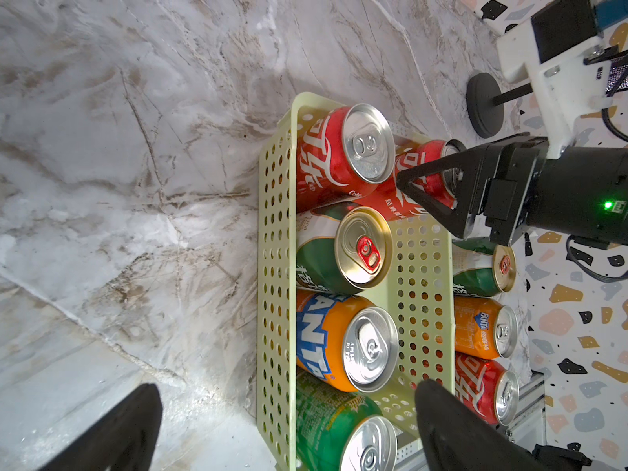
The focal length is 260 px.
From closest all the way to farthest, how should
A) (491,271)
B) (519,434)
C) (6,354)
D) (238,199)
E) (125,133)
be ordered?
1. (6,354)
2. (125,133)
3. (238,199)
4. (491,271)
5. (519,434)

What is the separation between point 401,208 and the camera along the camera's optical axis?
274 mm

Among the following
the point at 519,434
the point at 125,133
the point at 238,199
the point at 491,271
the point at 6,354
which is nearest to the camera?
the point at 6,354

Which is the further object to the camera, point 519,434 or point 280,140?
point 519,434

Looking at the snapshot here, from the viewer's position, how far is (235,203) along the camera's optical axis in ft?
0.824

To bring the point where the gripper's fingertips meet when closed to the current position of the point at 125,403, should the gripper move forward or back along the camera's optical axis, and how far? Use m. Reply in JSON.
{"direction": "back", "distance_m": 0.018}

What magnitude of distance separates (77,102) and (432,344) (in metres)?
0.399

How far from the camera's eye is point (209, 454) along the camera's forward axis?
0.725 ft

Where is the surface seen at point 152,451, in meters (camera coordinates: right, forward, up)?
(-0.055, 0.082, -0.068)

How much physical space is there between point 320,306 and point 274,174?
0.369ft

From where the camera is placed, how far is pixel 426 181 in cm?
24.5

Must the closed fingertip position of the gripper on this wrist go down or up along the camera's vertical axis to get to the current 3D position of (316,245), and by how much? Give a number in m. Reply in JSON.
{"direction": "up", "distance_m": 0.047}

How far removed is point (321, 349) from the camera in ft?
0.577

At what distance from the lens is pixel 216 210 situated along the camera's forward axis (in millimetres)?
239

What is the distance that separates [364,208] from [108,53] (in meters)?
0.228

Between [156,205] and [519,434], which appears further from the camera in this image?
[519,434]

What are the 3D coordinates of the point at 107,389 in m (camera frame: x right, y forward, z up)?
(-0.157, 0.181, -0.110)

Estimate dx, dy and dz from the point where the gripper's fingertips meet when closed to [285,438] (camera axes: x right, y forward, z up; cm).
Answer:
(-1.3, 10.0, -8.9)

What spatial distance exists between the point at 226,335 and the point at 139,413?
0.556 feet

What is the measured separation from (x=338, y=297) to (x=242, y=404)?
146 mm

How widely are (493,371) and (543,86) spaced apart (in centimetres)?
25.9

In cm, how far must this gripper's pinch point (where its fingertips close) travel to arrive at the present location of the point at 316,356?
9.0

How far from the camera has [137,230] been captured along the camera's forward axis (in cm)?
20.0

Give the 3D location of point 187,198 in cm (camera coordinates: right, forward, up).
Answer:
(-11.3, 22.5, 3.0)

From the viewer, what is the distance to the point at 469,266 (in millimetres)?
312

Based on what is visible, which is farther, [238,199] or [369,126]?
[238,199]

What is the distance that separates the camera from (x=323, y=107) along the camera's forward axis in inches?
8.41
